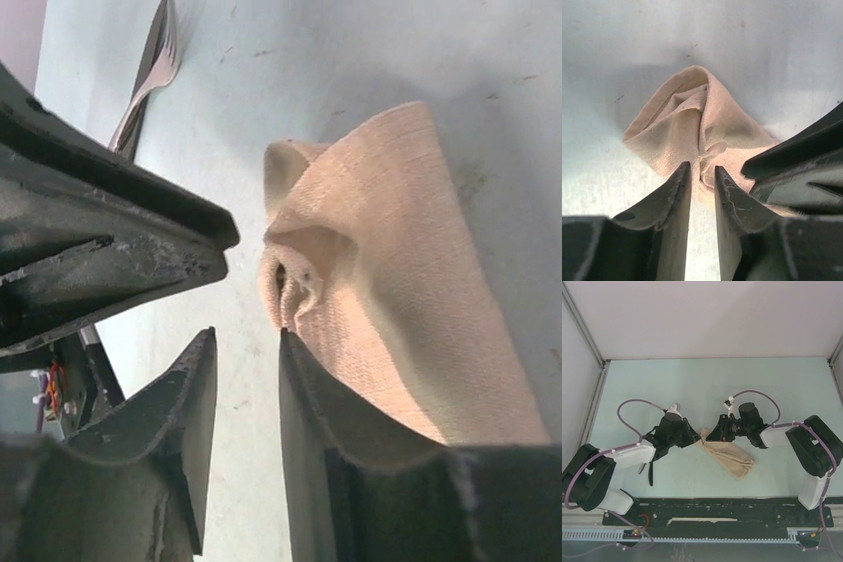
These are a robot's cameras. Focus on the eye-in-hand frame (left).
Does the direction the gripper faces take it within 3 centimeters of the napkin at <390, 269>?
No.
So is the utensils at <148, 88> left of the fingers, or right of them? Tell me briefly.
Left!
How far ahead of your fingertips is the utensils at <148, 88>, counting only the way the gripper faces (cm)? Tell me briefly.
Close to 21 centimeters.
